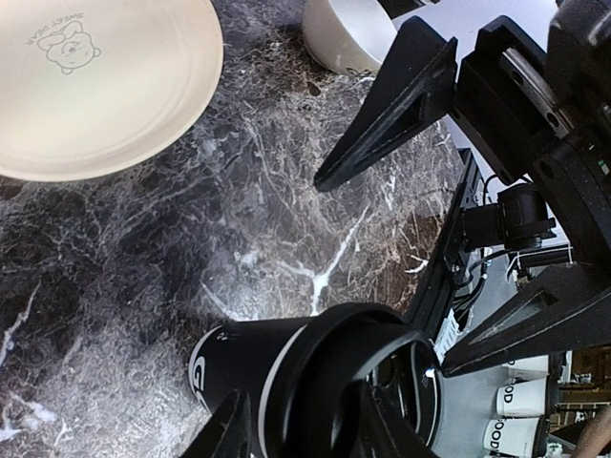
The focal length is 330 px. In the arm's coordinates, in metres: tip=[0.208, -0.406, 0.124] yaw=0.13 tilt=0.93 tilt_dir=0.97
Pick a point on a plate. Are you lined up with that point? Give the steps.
Plate: pixel (107, 80)
Spot straight below the gripper: (305, 403)
Offset right in the image ~ -0.065 m
Offset up in the image ~ 0.160 m
Image right, in the arm's axes = (cos(yaw), sin(yaw)) = (cos(0.13), sin(0.13)) = (0.992, 0.130)
Image up, in the arm's axes = (-sin(yaw), cos(yaw)) = (-0.130, 0.992)
Move = offset right * image right + offset up * image up = -0.065 * (0.992, 0.130) + 0.160 * (-0.130, 0.992) = (-0.085, 0.150) m
New position = tip + move = (0.208, -0.406) + (-0.085, 0.150) = (0.123, -0.256) m
Distance to move = sqrt((-0.085)**2 + 0.150**2) = 0.172 m
Lined up (within 0.02 m)? 0.172 >= 0.02, so no
